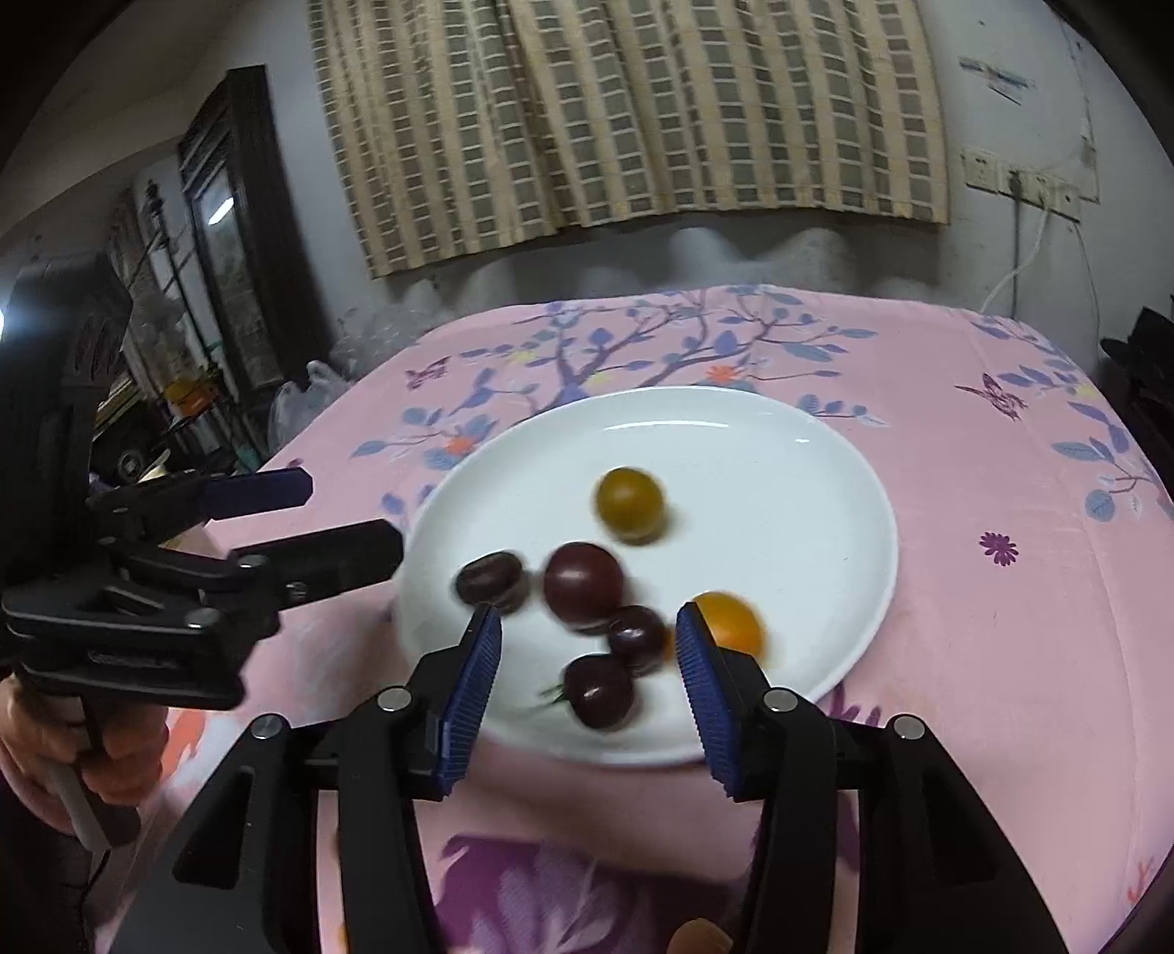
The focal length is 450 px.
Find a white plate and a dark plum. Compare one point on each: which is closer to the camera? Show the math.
White plate: at (830, 470), depth ≈ 22.6 cm
Dark plum: at (584, 588), depth ≈ 18.0 cm
Depths: 18.0 < 22.6
Closer to the camera: dark plum
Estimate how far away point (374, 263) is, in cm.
104.8
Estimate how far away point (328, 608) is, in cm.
25.6
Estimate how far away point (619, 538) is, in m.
0.24
